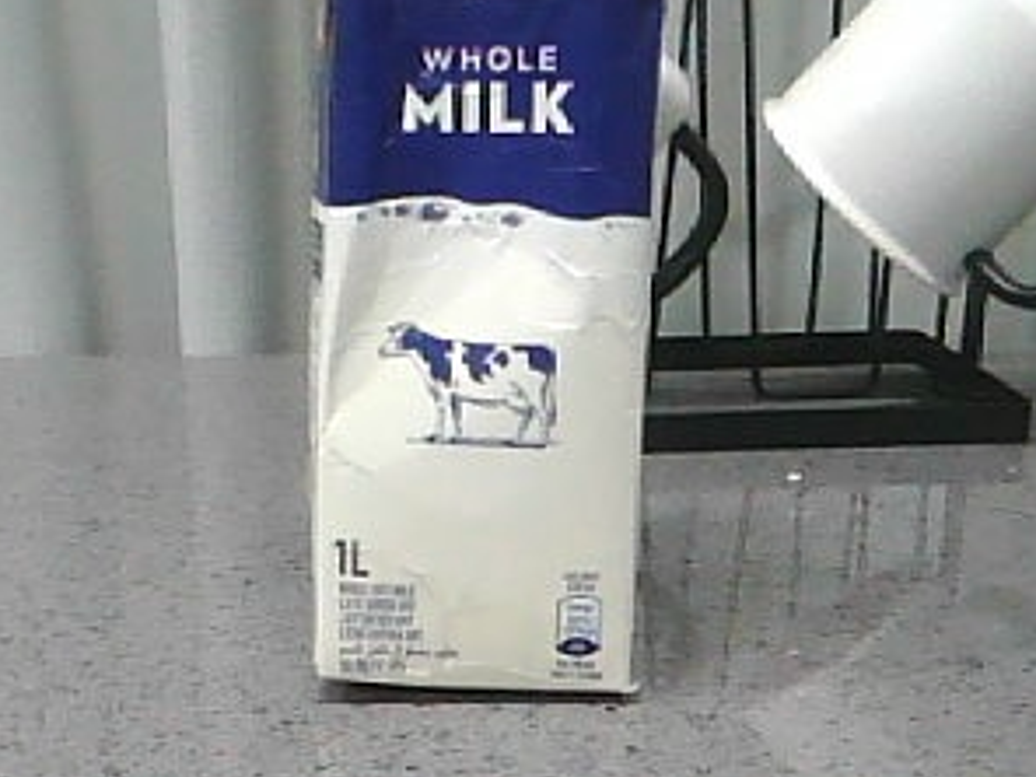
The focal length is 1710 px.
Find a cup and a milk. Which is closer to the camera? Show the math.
Cup: pixel (960, 96), depth ≈ 52.9 cm
Milk: pixel (495, 1), depth ≈ 34.5 cm
Depths: 34.5 < 52.9
Closer to the camera: milk
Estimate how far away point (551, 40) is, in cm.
34.6
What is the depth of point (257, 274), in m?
0.769
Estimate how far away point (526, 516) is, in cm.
38.0
